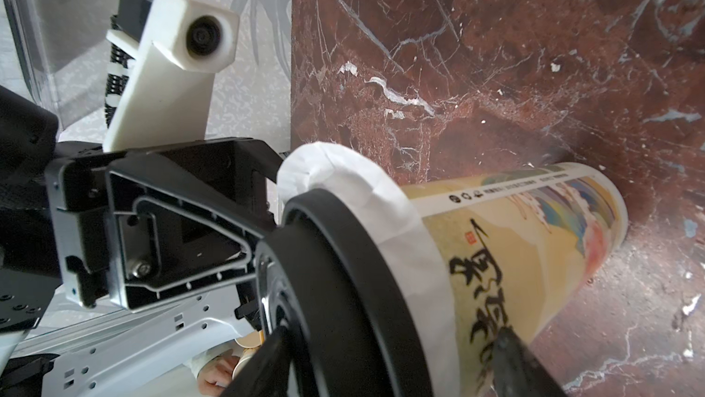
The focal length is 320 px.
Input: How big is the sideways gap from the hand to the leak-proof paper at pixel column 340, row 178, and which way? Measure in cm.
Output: Left by 1.6 centimetres.
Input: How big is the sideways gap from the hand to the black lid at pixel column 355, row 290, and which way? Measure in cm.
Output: Left by 0.9 centimetres.
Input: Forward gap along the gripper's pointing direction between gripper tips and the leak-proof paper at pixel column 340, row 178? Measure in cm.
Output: Around 2.0 centimetres.
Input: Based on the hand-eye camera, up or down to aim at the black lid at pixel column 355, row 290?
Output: Up.
